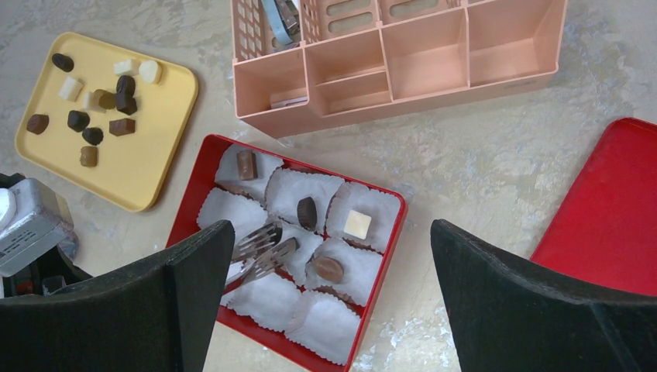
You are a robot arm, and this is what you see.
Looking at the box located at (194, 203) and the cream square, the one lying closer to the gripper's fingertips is the cream square.
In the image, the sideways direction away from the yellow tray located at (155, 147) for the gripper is right.
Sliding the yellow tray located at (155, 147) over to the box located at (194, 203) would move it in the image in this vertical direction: down.
